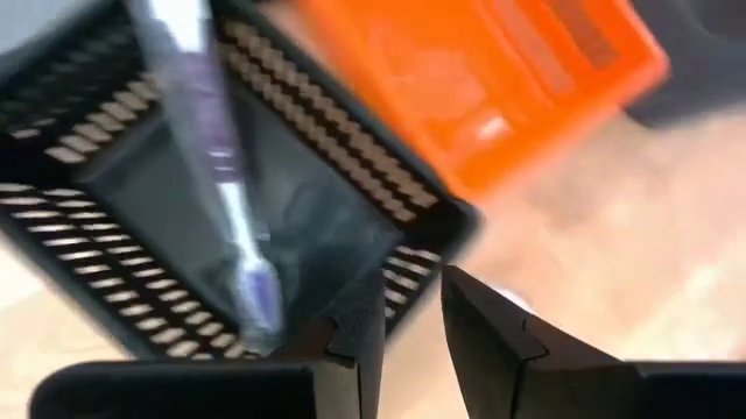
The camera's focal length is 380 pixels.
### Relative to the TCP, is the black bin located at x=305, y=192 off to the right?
no

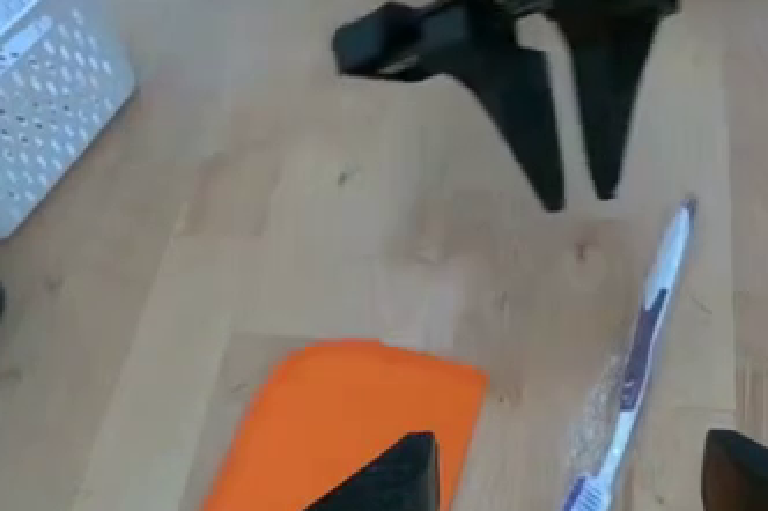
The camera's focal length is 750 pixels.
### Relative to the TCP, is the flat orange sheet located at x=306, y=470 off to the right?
no

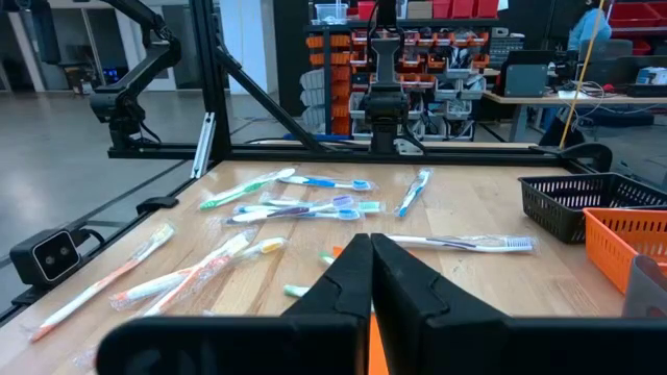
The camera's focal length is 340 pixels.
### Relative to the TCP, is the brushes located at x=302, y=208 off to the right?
no

